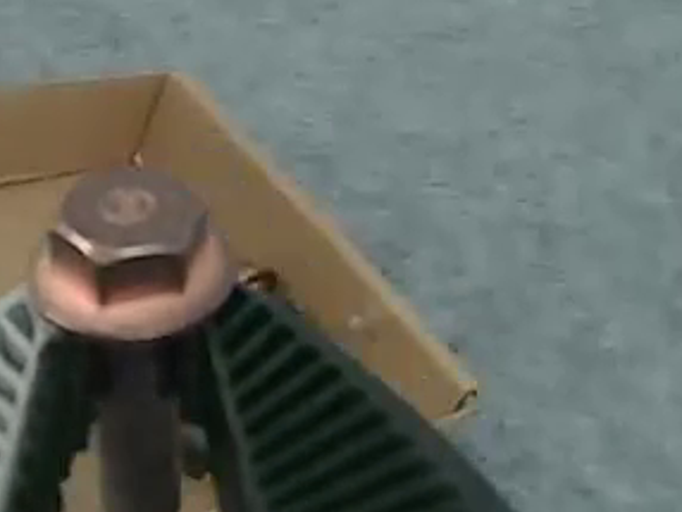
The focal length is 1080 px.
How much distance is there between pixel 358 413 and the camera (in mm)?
106

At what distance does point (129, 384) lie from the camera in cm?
12.3

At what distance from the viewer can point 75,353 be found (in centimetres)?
11.8

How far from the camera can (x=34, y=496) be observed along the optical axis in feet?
0.329

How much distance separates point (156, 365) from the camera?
0.121 metres

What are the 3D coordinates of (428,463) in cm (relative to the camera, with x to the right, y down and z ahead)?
(0.8, 1.8, 10.1)

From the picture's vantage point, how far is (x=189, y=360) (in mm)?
123

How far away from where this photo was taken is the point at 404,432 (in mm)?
104

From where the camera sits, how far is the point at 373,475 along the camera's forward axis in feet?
0.324

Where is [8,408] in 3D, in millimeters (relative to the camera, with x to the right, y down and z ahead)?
(-32, 15, 104)

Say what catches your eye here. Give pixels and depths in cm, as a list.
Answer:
- bolt [129,258]: 11.5 cm
